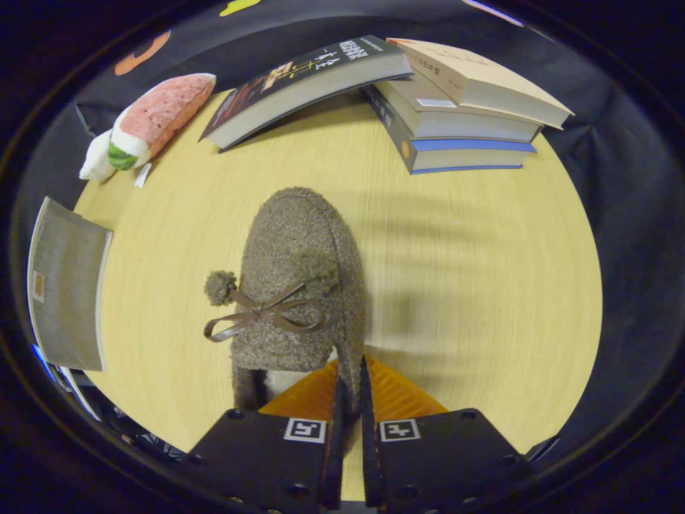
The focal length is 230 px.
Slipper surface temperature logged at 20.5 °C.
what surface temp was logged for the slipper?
The slipper's surface temperature was logged at 20.5 °C.
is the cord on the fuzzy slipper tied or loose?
It's tied in a bow.
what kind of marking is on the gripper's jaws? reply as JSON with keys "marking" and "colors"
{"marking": "square fiducial-style tags", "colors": ["black", "white"]}
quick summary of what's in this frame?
A gripper with orange-backed jaws is at a fuzzy grey-brown slipper on a light wood table, with books, a plush toy and a grey fabric-like object around the edge.
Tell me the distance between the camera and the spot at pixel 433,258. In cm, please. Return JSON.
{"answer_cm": 17.9}
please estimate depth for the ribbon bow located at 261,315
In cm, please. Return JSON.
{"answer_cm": 11.7}
